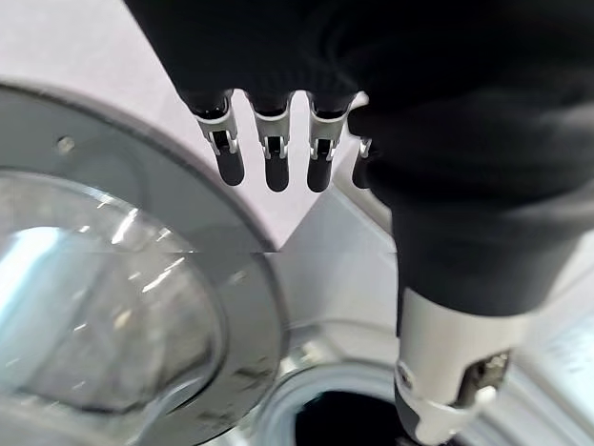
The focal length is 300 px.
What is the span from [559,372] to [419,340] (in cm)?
25.1

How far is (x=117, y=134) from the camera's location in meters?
0.23

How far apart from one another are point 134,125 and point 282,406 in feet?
1.12

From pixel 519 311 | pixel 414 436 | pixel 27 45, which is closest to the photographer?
pixel 519 311

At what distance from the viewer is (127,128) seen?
22.4 cm

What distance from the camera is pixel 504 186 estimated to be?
0.05 metres

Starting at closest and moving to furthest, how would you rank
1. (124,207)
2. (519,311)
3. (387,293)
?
(519,311) < (124,207) < (387,293)

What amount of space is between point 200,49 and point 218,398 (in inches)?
15.72

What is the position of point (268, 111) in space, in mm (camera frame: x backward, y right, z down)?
(-140, -13, -50)

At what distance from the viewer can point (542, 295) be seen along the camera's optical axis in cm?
6.3

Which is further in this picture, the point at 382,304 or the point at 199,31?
the point at 382,304

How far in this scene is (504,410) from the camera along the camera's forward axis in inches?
9.66

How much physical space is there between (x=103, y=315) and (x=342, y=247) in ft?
0.84

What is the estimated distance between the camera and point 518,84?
0.144 ft

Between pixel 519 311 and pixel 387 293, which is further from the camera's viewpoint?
pixel 387 293

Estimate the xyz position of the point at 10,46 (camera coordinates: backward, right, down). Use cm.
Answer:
(-18.6, -17.3, -10.6)

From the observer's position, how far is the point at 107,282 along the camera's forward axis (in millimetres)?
289

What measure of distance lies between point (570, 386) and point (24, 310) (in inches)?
19.11

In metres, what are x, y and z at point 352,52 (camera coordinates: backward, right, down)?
(-0.058, 0.010, -0.031)

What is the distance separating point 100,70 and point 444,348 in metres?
0.25

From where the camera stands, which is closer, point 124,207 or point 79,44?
point 79,44

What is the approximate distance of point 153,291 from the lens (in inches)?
11.71

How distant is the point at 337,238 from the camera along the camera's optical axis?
321 millimetres
